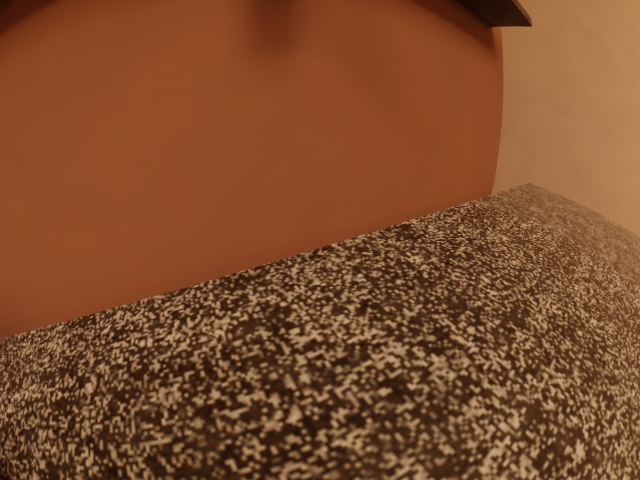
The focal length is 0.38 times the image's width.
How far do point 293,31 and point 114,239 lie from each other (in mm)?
407

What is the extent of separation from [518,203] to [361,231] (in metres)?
0.554

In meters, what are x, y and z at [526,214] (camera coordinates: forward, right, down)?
(0.512, 0.578, -0.071)

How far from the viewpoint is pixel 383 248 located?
391mm

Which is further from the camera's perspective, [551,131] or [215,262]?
[551,131]

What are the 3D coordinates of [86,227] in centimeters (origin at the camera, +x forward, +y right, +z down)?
(24.2, -34.1, -1.8)

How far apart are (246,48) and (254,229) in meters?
0.280

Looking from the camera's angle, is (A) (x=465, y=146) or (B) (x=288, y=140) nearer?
(B) (x=288, y=140)

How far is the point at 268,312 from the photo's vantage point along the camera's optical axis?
274mm

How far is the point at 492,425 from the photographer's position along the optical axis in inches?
5.04

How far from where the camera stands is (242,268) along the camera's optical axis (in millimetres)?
403

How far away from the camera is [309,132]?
358mm

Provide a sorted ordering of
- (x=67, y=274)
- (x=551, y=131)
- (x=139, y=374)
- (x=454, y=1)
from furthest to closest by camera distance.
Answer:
(x=551, y=131)
(x=454, y=1)
(x=67, y=274)
(x=139, y=374)

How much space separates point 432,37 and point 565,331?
0.600 m

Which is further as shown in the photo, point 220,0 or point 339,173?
point 339,173

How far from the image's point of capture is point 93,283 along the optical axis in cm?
27.3

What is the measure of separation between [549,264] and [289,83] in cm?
54.5

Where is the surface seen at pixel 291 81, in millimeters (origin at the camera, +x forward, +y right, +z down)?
(308, -42, -234)

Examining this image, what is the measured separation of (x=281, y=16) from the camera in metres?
0.250

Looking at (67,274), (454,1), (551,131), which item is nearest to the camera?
(67,274)

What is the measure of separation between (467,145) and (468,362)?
1.970 ft

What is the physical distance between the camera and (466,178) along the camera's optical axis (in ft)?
2.042

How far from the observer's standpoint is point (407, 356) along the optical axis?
0.692ft
